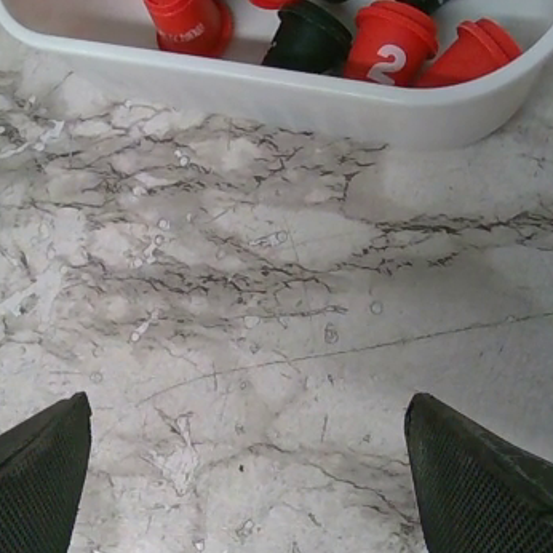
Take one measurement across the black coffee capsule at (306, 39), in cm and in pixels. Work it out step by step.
True span ≈ 3.2 cm
Edge pixels: (276, 29), (348, 53)
Apparent span = √((348 − 276)² + (53 − 29)²) = 76 px
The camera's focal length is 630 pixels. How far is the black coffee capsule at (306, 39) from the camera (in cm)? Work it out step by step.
Distance = focal length × true span / apparent span = 630 × 3.2 / 76 = 26.5 cm
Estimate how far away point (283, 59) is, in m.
0.261
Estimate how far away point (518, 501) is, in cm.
8.7
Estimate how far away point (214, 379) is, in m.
0.279
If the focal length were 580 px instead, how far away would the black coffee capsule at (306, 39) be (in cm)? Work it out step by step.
Distance = focal length × true span / apparent span = 580 × 3.2 / 76 = 24.4 cm
